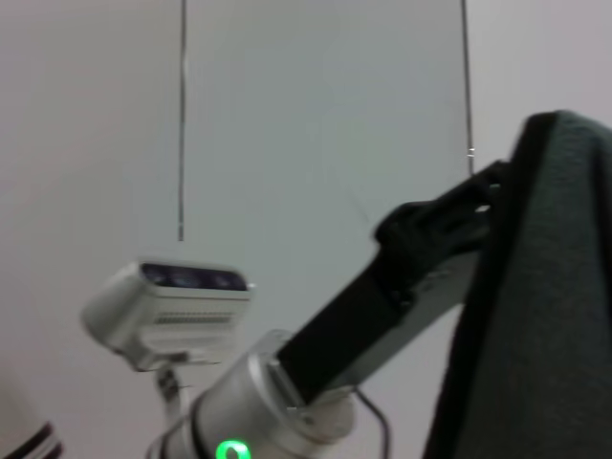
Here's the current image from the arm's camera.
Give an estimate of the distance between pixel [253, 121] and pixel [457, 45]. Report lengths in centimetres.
32.8 centimetres
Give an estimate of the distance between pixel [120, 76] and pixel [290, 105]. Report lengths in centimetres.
21.0 centimetres
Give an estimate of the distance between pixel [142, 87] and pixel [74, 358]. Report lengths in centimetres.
32.5 centimetres
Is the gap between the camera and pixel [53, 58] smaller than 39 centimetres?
no
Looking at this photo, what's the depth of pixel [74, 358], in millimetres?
638 millimetres
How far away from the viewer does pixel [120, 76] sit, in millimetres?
703 millimetres
